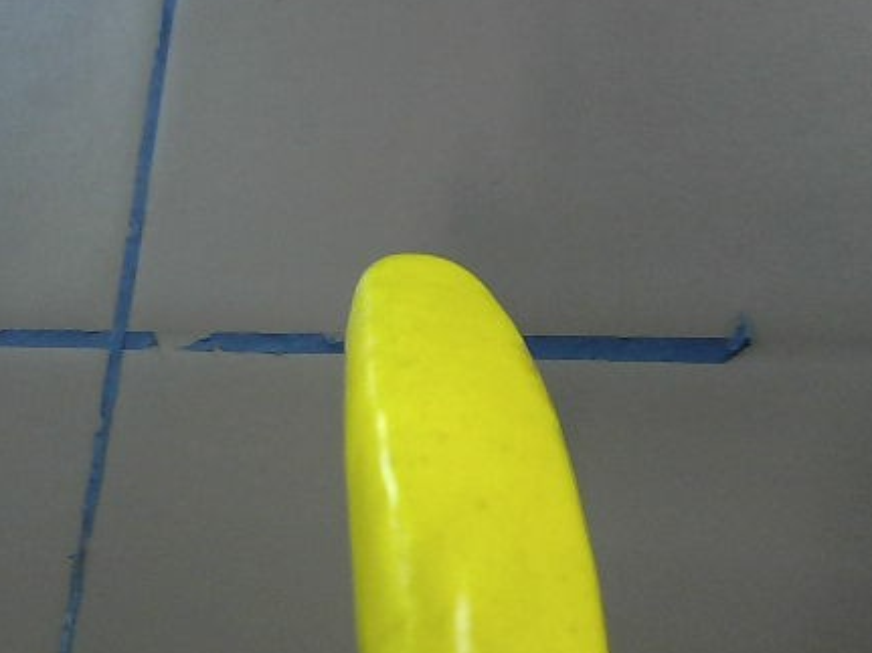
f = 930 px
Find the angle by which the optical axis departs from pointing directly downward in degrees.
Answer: Roughly 26°
